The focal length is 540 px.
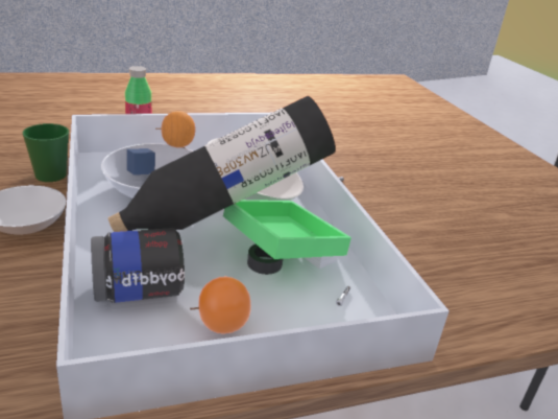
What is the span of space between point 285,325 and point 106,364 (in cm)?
23.1

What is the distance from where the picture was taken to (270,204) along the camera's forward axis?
2.599ft

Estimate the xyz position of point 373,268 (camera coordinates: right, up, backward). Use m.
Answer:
(0.130, -0.080, -0.741)

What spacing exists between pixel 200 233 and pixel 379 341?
33.0 cm

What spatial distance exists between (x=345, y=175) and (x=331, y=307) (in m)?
0.40

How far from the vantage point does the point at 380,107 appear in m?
1.40

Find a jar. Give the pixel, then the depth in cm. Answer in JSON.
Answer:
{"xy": [137, 264], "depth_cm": 61.2}

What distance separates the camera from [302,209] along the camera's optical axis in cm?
78.7

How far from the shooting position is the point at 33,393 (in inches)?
21.00

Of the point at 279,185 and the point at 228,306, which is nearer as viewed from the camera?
the point at 228,306

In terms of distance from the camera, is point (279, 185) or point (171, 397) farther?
point (279, 185)

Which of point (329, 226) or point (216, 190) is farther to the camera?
point (329, 226)

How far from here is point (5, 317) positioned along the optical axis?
61.7cm

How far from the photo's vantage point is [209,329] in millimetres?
631

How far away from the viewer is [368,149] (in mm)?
1148

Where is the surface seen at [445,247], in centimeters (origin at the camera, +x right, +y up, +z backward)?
(26.1, -5.9, -84.6)

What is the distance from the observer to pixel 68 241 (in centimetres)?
62.8

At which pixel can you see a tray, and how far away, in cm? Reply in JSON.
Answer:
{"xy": [287, 225], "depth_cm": 77.6}

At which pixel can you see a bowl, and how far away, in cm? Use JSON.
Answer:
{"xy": [22, 209], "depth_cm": 80.2}
